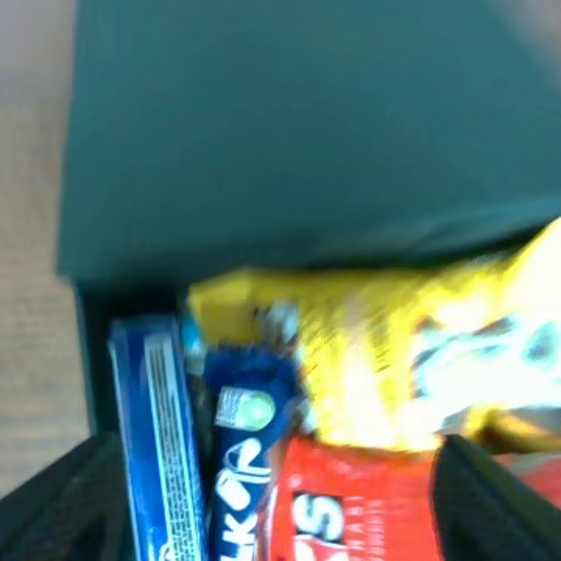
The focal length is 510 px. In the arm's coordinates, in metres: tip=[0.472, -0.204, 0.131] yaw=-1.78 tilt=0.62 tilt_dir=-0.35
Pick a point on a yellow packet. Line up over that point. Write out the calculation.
Yellow packet: at (432, 349)
Where the gripper would land: (250, 418)
Error right in the image: about 0.064 m
Error up in the image: about 0.023 m
Image right, in the arm's axes = (cos(yaw), sin(yaw)) = (cos(-1.78), sin(-1.78)) = (-0.208, -0.978)
Image up, in the arm's axes = (-sin(yaw), cos(yaw)) = (0.978, -0.208)
Move = error right * image right + error up * image up = 0.064 * (-0.208, -0.978) + 0.023 * (0.978, -0.208) = (0.009, -0.067) m
New position = tip + move = (0.472, -0.204) + (0.009, -0.067) = (0.481, -0.271) m
Length of the move = sqrt(0.009^2 + (-0.067)^2) = 0.068 m
Lined up to begin with (within 0.02 m)? 0.068 >= 0.02, so no
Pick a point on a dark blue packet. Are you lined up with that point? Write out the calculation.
Dark blue packet: at (248, 374)
Where the gripper would land: (250, 418)
Error right in the image: about -0.001 m
Error up in the image: about 0.014 m
Image right, in the arm's axes = (cos(yaw), sin(yaw)) = (cos(-1.78), sin(-1.78)) = (-0.208, -0.978)
Image up, in the arm's axes = (-sin(yaw), cos(yaw)) = (0.978, -0.208)
Move = error right * image right + error up * image up = -0.001 * (-0.208, -0.978) + 0.014 * (0.978, -0.208) = (0.014, -0.002) m
New position = tip + move = (0.472, -0.204) + (0.014, -0.002) = (0.486, -0.206) m
Length of the move = sqrt(0.014^2 + (-0.002)^2) = 0.014 m
Lined up (within 0.02 m)? 0.014 < 0.02, so yes
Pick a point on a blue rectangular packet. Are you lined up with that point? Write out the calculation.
Blue rectangular packet: at (144, 342)
Where the gripper would land: (250, 418)
Error right in the image: about -0.035 m
Error up in the image: about 0.024 m
Image right, in the arm's axes = (cos(yaw), sin(yaw)) = (cos(-1.78), sin(-1.78)) = (-0.208, -0.978)
Image up, in the arm's axes = (-sin(yaw), cos(yaw)) = (0.978, -0.208)
Move = error right * image right + error up * image up = -0.035 * (-0.208, -0.978) + 0.024 * (0.978, -0.208) = (0.031, 0.029) m
New position = tip + move = (0.472, -0.204) + (0.031, 0.029) = (0.503, -0.175) m
Length of the move = sqrt(0.031^2 + 0.029^2) = 0.042 m
Lined up (within 0.02 m)? 0.042 >= 0.02, so no
